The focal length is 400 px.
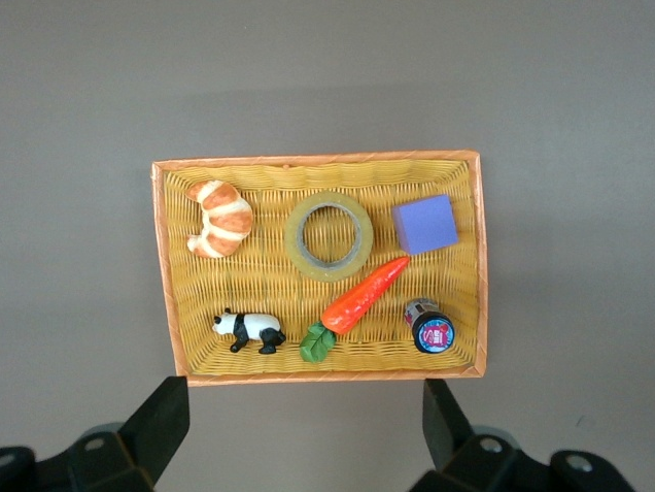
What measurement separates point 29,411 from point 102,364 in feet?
0.432

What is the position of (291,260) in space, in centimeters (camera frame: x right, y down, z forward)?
(-4.4, 1.8, 50.1)

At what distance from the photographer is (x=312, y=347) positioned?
525mm

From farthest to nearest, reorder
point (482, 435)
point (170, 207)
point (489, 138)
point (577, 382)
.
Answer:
point (577, 382) > point (489, 138) > point (170, 207) > point (482, 435)

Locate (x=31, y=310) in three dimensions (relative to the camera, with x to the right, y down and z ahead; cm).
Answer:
(-42.0, 9.2, 56.3)

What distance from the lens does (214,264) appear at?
548mm

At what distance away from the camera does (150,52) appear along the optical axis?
52.5 cm

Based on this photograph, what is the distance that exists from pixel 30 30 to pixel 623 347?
91.8 centimetres

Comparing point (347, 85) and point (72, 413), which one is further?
point (72, 413)

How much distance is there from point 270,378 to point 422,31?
19.21 inches

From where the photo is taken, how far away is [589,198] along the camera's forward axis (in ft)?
1.776

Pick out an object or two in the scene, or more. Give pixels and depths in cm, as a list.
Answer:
- tape (328, 234): 54.7 cm

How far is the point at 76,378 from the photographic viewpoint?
0.574 meters

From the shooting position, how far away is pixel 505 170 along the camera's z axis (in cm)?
53.9

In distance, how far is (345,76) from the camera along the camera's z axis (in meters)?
0.527

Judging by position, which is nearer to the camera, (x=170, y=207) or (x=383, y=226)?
(x=170, y=207)

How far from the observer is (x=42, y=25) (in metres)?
0.523

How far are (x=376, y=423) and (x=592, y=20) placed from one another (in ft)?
2.036
